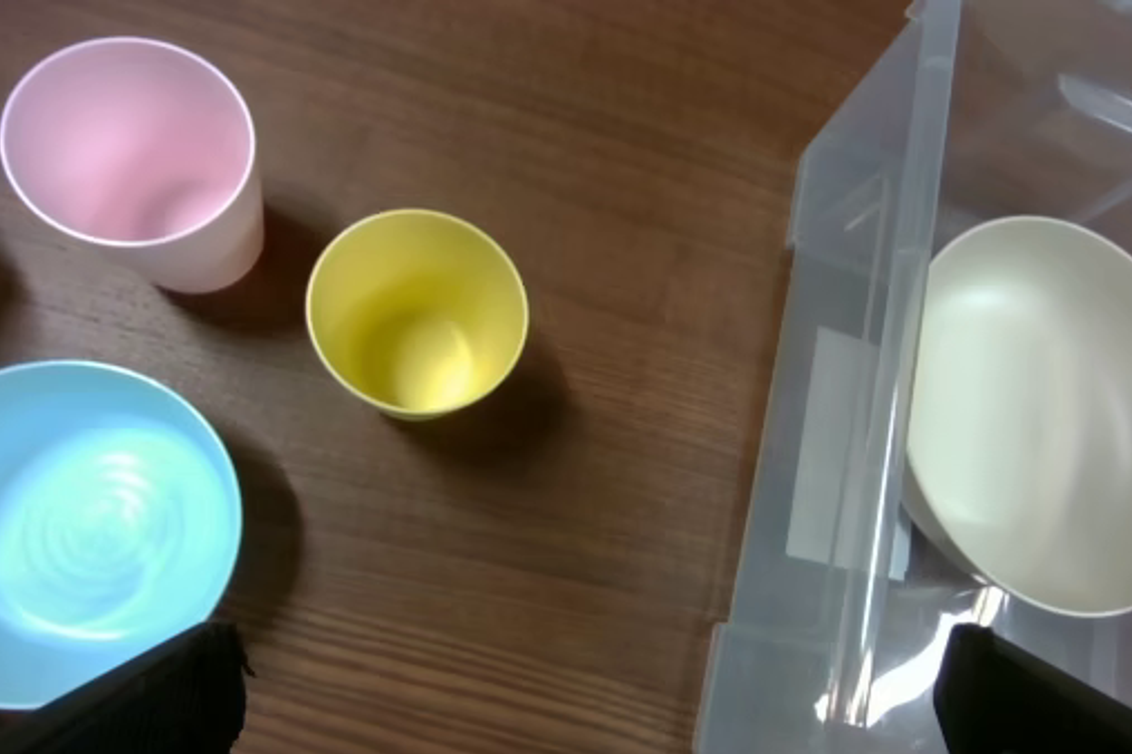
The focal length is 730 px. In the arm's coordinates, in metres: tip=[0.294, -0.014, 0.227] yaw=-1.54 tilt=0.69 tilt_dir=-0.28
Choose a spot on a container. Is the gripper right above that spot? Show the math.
Container: at (1072, 110)
Where the gripper would land: (460, 581)
Gap right in the picture: about 0.238 m
Gap up in the picture: about 0.198 m
Picture right, in the arm's axes = (cos(yaw), sin(yaw)) = (cos(-1.54), sin(-1.54)) = (0.031, -1.000)
Picture up, in the arm's axes = (-sin(yaw), cos(yaw)) = (1.000, 0.031)
Move = gap right * picture right + gap up * picture up = 0.238 * (0.031, -1.000) + 0.198 * (1.000, 0.031) = (0.205, -0.232) m
Goal = tip + move = (0.294, -0.014) + (0.205, -0.232) = (0.499, -0.246) m
Distance to move = sqrt(0.205^2 + (-0.232)^2) = 0.310 m
Lined up (within 0.02 m)? 0.310 >= 0.02, so no
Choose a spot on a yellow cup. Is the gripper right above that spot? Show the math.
Yellow cup: at (418, 304)
Where the gripper would land: (460, 581)
Gap right in the picture: about -0.024 m
Gap up in the picture: about 0.122 m
Picture right, in the arm's axes = (cos(yaw), sin(yaw)) = (cos(-1.54), sin(-1.54)) = (0.031, -1.000)
Picture up, in the arm's axes = (-sin(yaw), cos(yaw)) = (1.000, 0.031)
Move = gap right * picture right + gap up * picture up = -0.024 * (0.031, -1.000) + 0.122 * (1.000, 0.031) = (0.121, 0.028) m
Goal = tip + move = (0.294, -0.014) + (0.121, 0.028) = (0.415, 0.014) m
Distance to move = sqrt(0.121^2 + 0.028^2) = 0.124 m
Lined up (within 0.02 m)? 0.124 >= 0.02, so no
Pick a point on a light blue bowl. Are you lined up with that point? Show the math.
Light blue bowl: at (61, 498)
Where the gripper would land: (460, 581)
Gap right in the picture: about -0.159 m
Gap up in the picture: about 0.032 m
Picture right, in the arm's axes = (cos(yaw), sin(yaw)) = (cos(-1.54), sin(-1.54)) = (0.031, -1.000)
Picture up, in the arm's axes = (-sin(yaw), cos(yaw)) = (1.000, 0.031)
Move = gap right * picture right + gap up * picture up = -0.159 * (0.031, -1.000) + 0.032 * (1.000, 0.031) = (0.027, 0.160) m
Goal = tip + move = (0.294, -0.014) + (0.027, 0.160) = (0.321, 0.146) m
Distance to move = sqrt(0.027^2 + 0.160^2) = 0.162 m
Lined up (within 0.02 m)? 0.162 >= 0.02, so no
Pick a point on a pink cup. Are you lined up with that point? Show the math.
Pink cup: at (126, 130)
Where the gripper would land: (460, 581)
Gap right in the picture: about -0.140 m
Gap up in the picture: about 0.172 m
Picture right, in the arm's axes = (cos(yaw), sin(yaw)) = (cos(-1.54), sin(-1.54)) = (0.031, -1.000)
Picture up, in the arm's axes = (-sin(yaw), cos(yaw)) = (1.000, 0.031)
Move = gap right * picture right + gap up * picture up = -0.140 * (0.031, -1.000) + 0.172 * (1.000, 0.031) = (0.168, 0.145) m
Goal = tip + move = (0.294, -0.014) + (0.168, 0.145) = (0.462, 0.131) m
Distance to move = sqrt(0.168^2 + 0.145^2) = 0.222 m
Lined up (within 0.02 m)? 0.222 >= 0.02, so no
